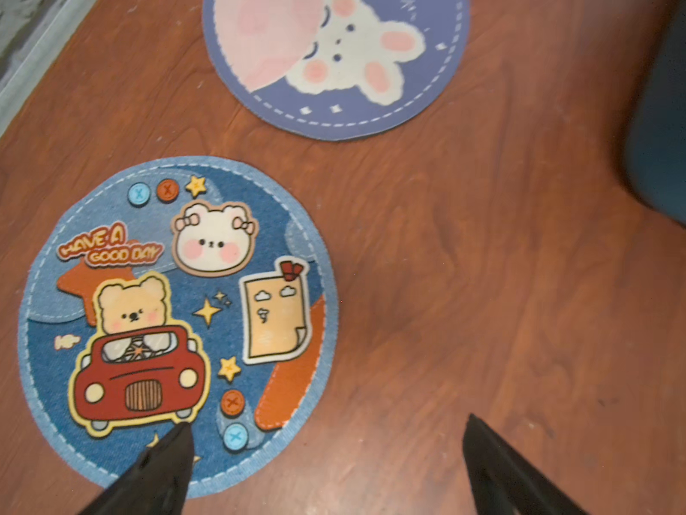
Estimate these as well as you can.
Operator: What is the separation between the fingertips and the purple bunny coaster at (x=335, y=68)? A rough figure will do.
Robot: 19 centimetres
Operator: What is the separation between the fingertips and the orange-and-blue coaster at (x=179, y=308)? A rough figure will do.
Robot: 12 centimetres
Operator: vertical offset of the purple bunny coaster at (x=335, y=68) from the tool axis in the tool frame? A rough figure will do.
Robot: up by 11 centimetres
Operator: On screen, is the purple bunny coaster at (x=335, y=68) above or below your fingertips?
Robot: above
